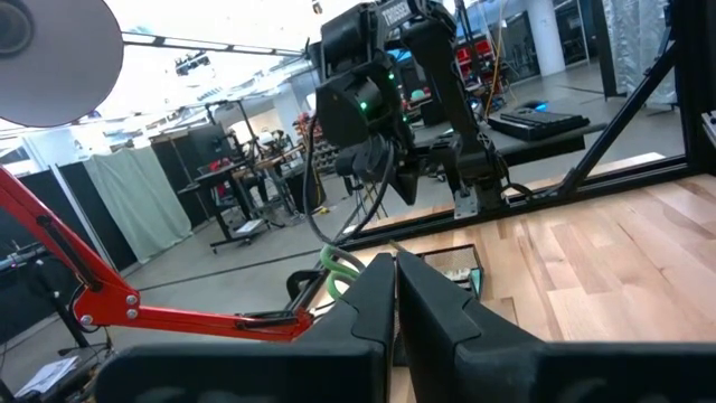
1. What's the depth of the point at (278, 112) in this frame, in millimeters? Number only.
4988
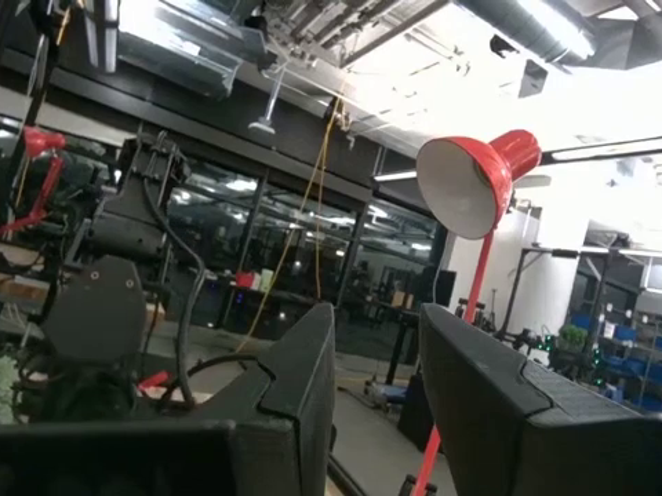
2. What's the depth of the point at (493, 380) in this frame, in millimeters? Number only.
69
